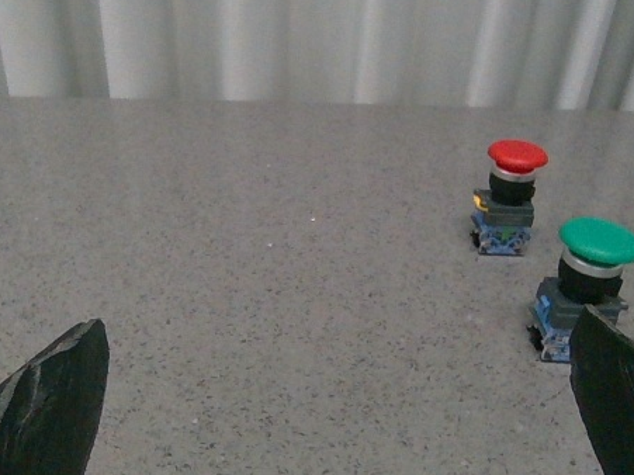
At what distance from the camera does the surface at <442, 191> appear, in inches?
I'd estimate 19.5 inches.
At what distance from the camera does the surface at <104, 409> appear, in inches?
I'd estimate 10.7 inches.
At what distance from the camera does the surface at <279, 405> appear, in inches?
I'd estimate 11.1 inches.
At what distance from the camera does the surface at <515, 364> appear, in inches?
I'd estimate 12.5 inches.
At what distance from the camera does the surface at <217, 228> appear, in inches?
I'd estimate 16.7 inches.
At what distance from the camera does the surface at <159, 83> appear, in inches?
I'd estimate 27.1 inches.
